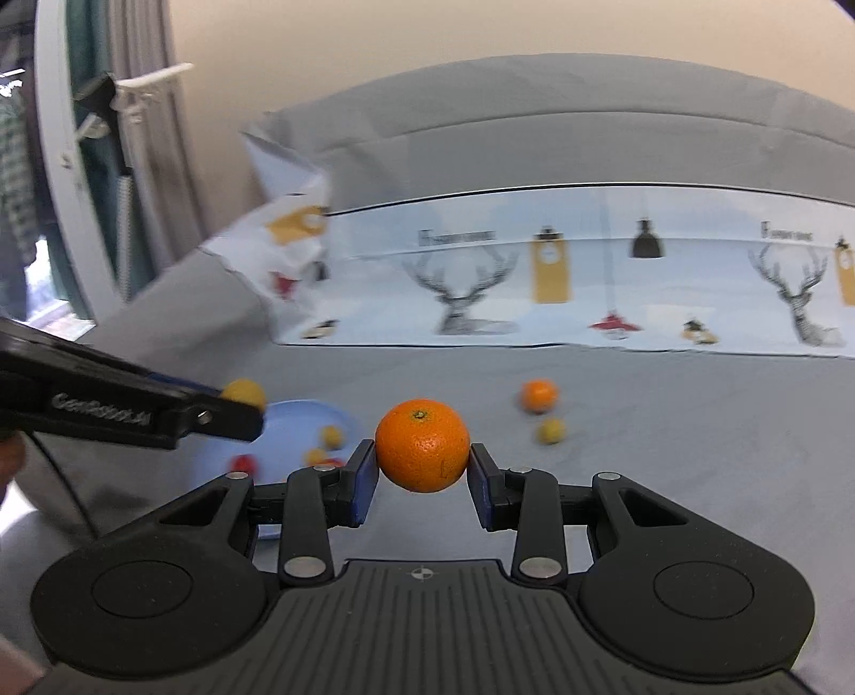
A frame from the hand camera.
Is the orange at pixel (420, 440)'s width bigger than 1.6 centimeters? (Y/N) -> Y.
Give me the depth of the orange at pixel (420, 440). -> About 12.7 centimeters.
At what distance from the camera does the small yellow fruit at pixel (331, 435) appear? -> About 41.4 centimeters.
